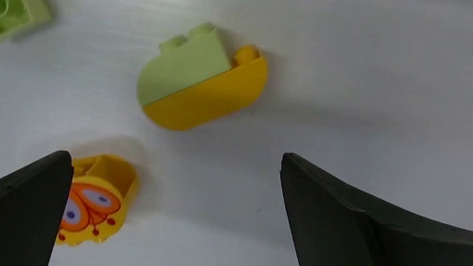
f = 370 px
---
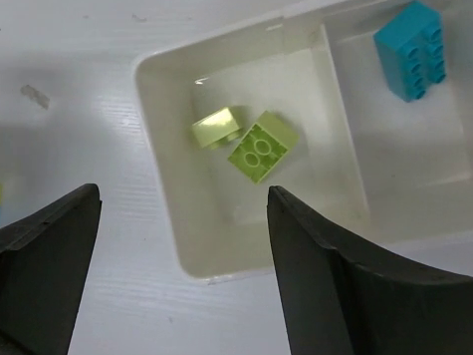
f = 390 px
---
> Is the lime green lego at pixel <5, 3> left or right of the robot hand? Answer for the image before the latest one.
I'd say left.
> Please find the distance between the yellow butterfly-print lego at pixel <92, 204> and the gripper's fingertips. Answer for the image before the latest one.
approx 7.3 centimetres
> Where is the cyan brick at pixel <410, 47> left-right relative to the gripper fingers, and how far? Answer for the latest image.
Roughly 12.8 centimetres to the right for the cyan brick at pixel <410, 47>.
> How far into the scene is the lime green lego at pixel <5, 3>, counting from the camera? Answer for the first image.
Depth: 18.6 centimetres.
